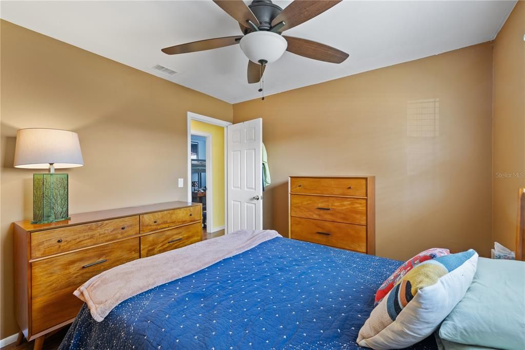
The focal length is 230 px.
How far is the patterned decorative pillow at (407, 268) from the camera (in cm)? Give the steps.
Opposite edges: (374, 301), (448, 249)
True span: about 40.7 cm
Apparent span = sqrt((448 - 374)^2 + (301 - 249)^2) = 90 px
Depth = focal length * true span / apparent span = 230 * 40.7 / 90 = 104.0 cm
